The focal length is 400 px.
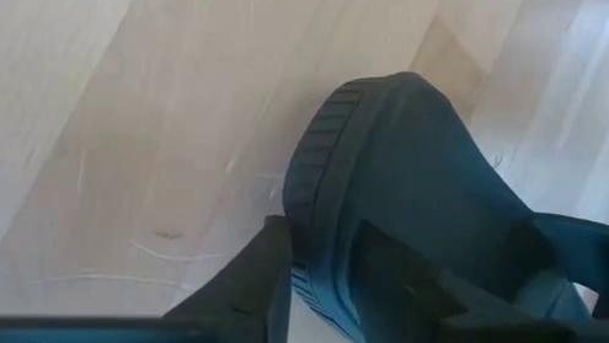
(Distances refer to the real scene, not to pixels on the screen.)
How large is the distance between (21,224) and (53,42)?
0.044 meters

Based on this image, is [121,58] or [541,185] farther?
[541,185]

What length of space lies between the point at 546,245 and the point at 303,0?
0.149m

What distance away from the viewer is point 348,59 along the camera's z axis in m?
0.143

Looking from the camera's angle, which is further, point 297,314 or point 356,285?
point 297,314

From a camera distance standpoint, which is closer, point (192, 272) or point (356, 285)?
point (356, 285)

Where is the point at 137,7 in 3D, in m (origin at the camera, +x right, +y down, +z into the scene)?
(-0.043, -0.042, 0.099)

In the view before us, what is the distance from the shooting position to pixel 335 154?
0.365 ft

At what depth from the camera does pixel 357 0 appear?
0.141 metres

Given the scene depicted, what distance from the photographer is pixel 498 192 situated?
0.558 ft

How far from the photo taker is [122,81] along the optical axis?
100 mm

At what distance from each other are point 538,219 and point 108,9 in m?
0.185

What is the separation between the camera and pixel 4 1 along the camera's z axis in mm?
83

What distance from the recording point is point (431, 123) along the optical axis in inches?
5.40

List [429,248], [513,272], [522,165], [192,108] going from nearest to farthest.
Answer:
[192,108] < [429,248] < [513,272] < [522,165]

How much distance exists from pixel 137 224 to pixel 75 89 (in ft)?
0.128

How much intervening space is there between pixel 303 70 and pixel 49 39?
0.073 m

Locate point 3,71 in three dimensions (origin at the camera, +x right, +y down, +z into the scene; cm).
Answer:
(-6.8, -2.2, 8.5)

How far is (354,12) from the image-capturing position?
141 mm

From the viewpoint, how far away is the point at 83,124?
9.6cm

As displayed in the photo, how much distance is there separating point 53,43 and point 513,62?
199 millimetres

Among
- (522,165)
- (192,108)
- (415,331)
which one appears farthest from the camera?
(522,165)

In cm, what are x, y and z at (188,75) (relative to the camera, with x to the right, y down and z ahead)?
(-3.2, -2.7, 11.0)
